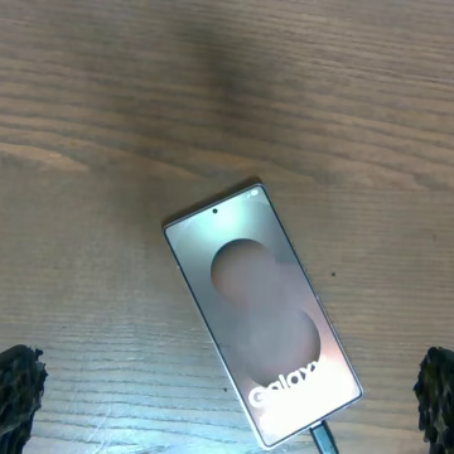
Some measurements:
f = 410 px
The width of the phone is 7cm.
